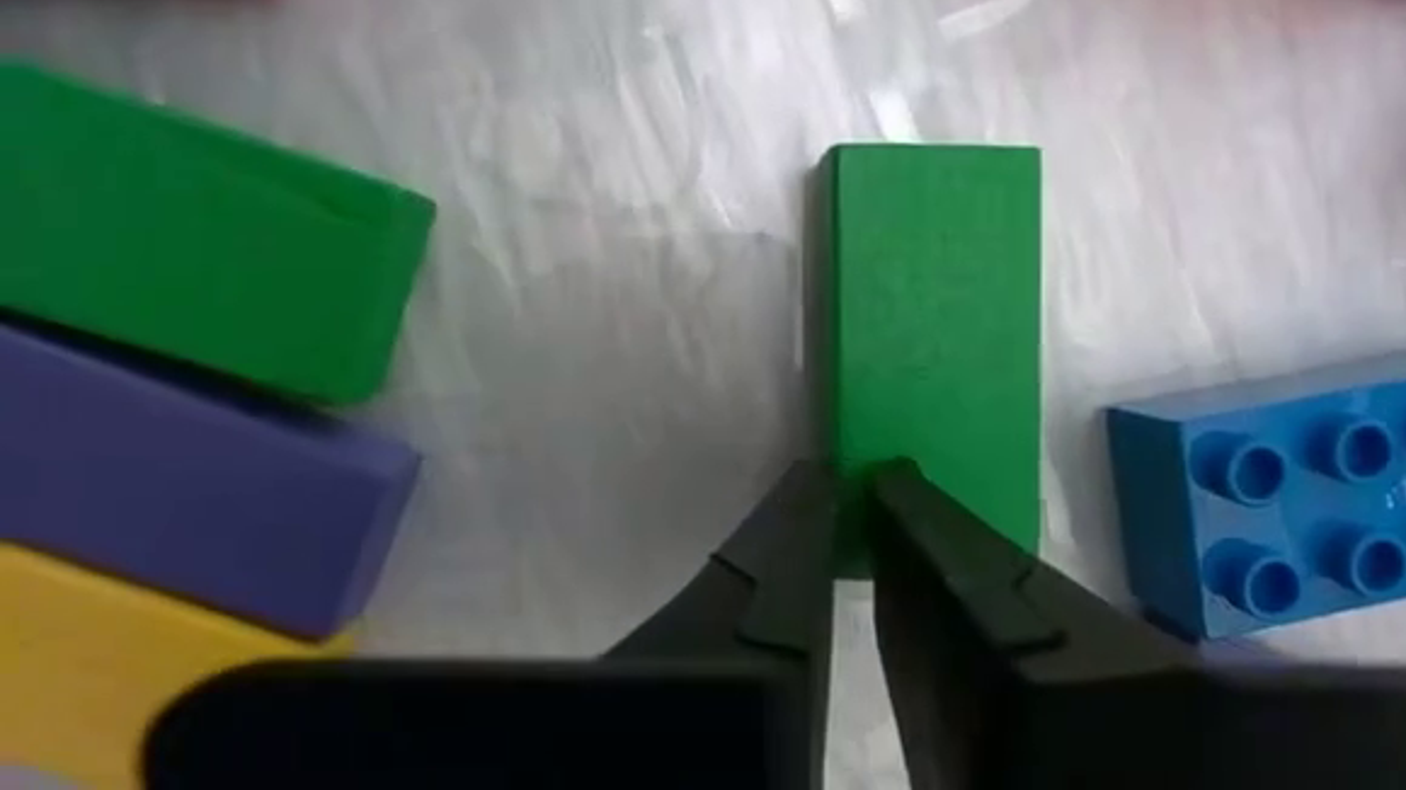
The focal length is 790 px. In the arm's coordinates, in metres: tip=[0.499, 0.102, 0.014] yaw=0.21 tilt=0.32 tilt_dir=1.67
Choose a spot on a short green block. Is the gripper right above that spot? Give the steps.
Short green block: pixel (934, 282)
Going straight down, the gripper lands at: (837, 463)
Offset right in the image ≈ 0.010 m
Offset up in the image ≈ 0.029 m
Image right, in the arm's axes = (cos(yaw), sin(yaw)) = (cos(0.21), sin(0.21)) = (0.978, 0.208)
Image up, in the arm's axes = (-sin(yaw), cos(yaw)) = (-0.208, 0.978)
Move = offset right × image right + offset up × image up = 0.010 × (0.978, 0.208) + 0.029 × (-0.208, 0.978) = (0.004, 0.030) m
Goal = tip + move = (0.499, 0.102) + (0.004, 0.030) = (0.503, 0.132) m
Length of the move = √(0.004² + 0.030²) = 0.030 m
Lined up (within 0.02 m)? 0.030 ≥ 0.02, so no
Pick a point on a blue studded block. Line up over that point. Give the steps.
Blue studded block: pixel (1358, 488)
Going straight down, the gripper lands at: (837, 463)
Offset right in the image ≈ 0.076 m
Offset up in the image ≈ -0.001 m
Image right, in the arm's axes = (cos(yaw), sin(yaw)) = (cos(0.21), sin(0.21)) = (0.978, 0.208)
Image up, in the arm's axes = (-sin(yaw), cos(yaw)) = (-0.208, 0.978)
Move = offset right × image right + offset up × image up = 0.076 × (0.978, 0.208) + (-0.001) × (-0.208, 0.978) = (0.075, 0.015) m
Goal = tip + move = (0.499, 0.102) + (0.075, 0.015) = (0.574, 0.117) m
Length of the move = √(0.075² + 0.015²) = 0.076 m
Lined up before the move (within 0.02 m)? 0.076 ≥ 0.02, so no
